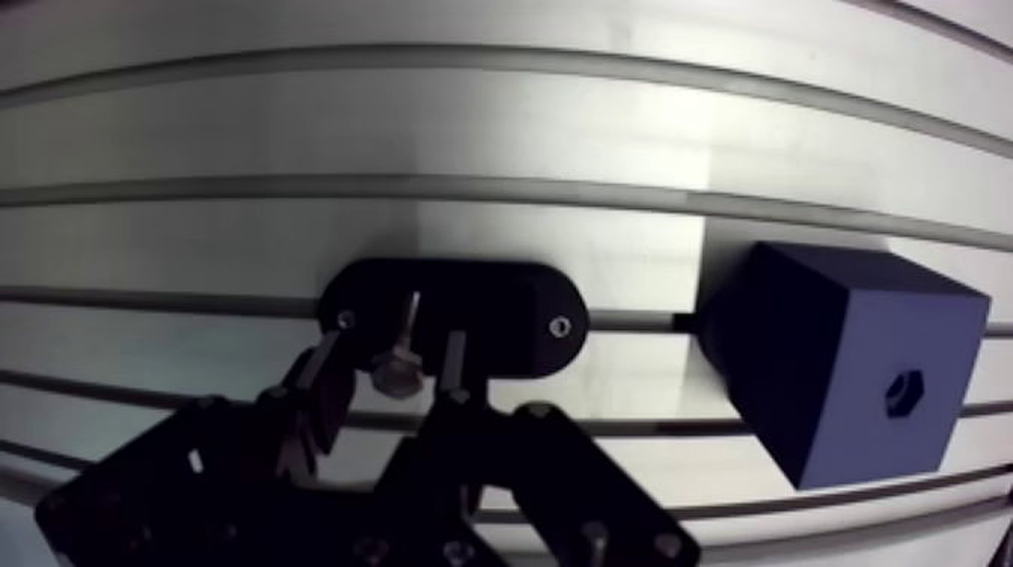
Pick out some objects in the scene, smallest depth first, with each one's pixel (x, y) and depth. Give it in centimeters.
blue block: [847, 365], 16.3 cm
black oval plate: [520, 320], 21.6 cm

